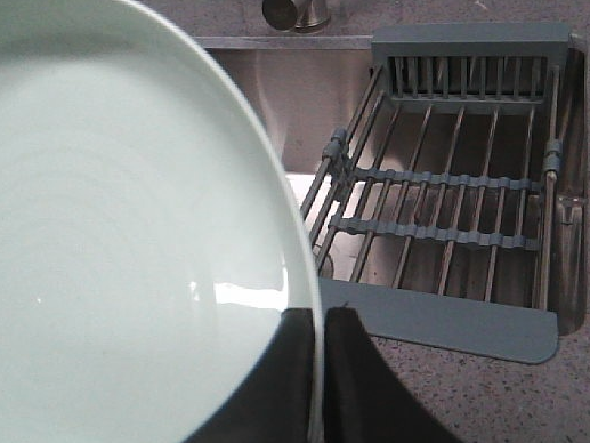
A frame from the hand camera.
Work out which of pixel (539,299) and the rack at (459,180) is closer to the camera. Pixel (539,299), it seems.
